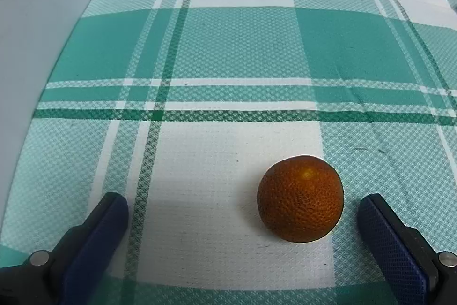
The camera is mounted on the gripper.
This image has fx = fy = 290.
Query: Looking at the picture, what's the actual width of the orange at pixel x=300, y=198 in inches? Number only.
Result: 1.2
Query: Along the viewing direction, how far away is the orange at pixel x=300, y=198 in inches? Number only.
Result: 3.5
